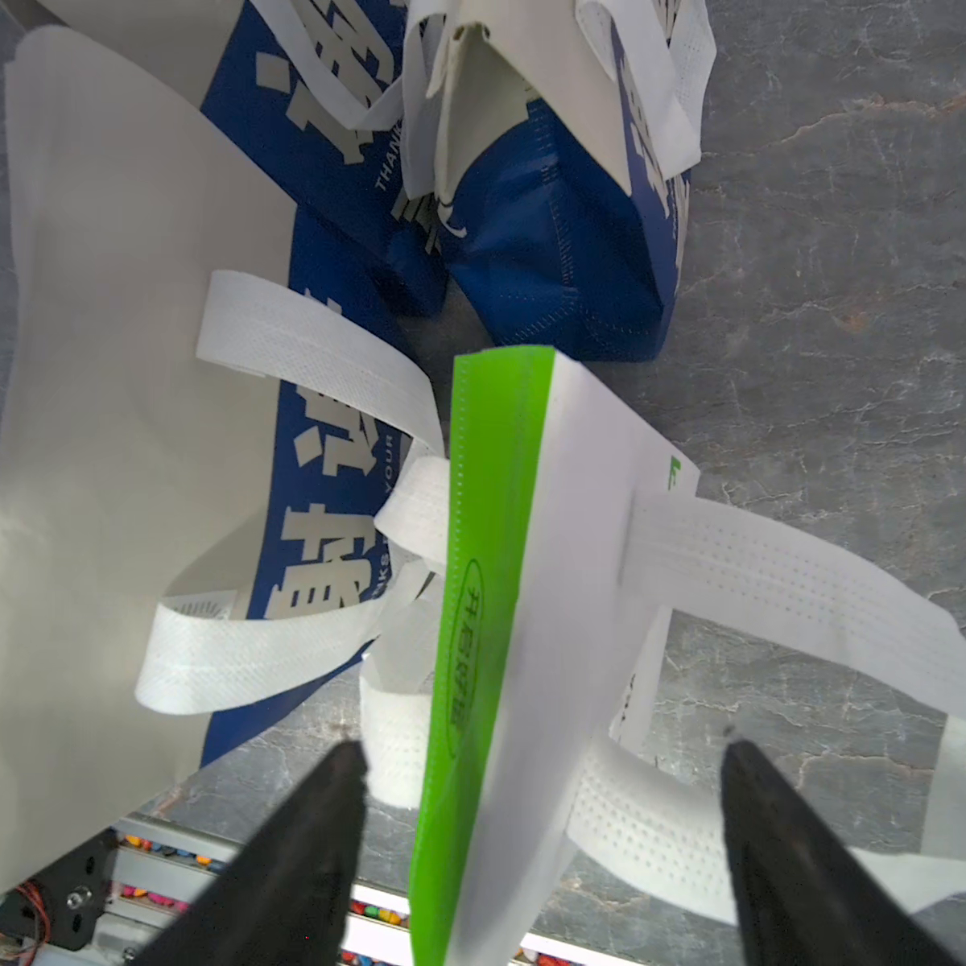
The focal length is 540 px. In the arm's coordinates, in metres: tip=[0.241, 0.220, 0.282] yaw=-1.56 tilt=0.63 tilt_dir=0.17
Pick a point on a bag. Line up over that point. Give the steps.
Bag: pixel (215, 414)
Spot straight below the gripper: (586, 618)
Gap right in the picture: about -0.111 m
Gap up in the picture: about 0.077 m
Picture right, in the arm's axes = (cos(yaw), sin(yaw)) = (cos(-1.56), sin(-1.56)) = (0.011, -1.000)
Picture up, in the arm's axes = (-sin(yaw), cos(yaw)) = (1.000, 0.011)
Move = gap right * picture right + gap up * picture up = -0.111 * (0.011, -1.000) + 0.077 * (1.000, 0.011) = (0.076, 0.112) m
Goal = tip + move = (0.241, 0.220) + (0.076, 0.112) = (0.317, 0.332) m
Length of the move = sqrt(0.076^2 + 0.112^2) = 0.135 m
Lined up already (within 0.02 m)? 0.135 >= 0.02, so no
